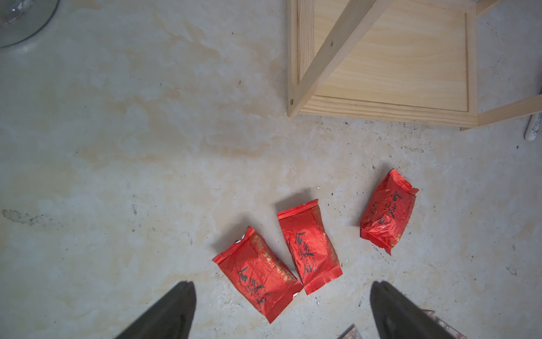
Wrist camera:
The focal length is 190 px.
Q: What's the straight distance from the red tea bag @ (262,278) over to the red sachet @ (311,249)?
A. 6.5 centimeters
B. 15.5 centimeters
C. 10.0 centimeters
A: A
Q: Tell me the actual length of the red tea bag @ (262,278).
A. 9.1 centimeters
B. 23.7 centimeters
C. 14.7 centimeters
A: A
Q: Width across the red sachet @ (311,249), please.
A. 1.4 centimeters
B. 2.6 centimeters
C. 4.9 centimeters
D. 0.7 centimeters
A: C
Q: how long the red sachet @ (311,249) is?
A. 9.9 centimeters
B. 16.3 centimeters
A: A
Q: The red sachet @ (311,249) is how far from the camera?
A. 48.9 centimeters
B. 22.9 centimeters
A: B
